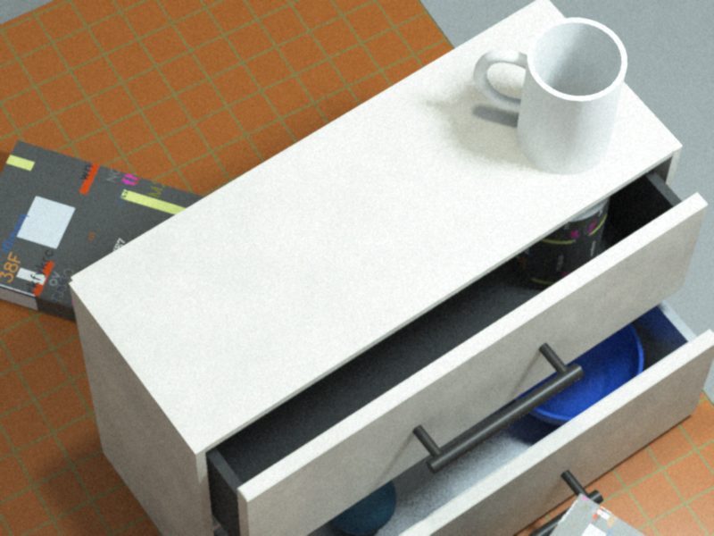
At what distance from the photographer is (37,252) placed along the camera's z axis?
1.864 m

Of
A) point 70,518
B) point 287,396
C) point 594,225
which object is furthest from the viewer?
point 70,518

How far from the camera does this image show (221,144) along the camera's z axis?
6.394ft

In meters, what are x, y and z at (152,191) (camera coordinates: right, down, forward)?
(-0.173, -0.065, 1.895)

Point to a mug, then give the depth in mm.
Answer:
(552, 115), 1544 mm

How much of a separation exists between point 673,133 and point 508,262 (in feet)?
3.893

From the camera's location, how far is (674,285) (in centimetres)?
170.1

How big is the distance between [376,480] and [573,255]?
225 mm

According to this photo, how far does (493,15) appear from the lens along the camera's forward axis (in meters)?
2.939

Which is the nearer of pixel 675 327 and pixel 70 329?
pixel 675 327

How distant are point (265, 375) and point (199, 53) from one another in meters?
0.545

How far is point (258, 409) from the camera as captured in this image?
151.2 cm

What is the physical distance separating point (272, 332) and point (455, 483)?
1.011 ft

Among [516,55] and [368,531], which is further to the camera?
[368,531]

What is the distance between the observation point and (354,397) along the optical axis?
1668mm

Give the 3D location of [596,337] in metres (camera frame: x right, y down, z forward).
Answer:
(0.180, 0.052, 1.681)

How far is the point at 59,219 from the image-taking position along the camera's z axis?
6.168 feet

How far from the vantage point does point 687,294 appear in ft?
8.998
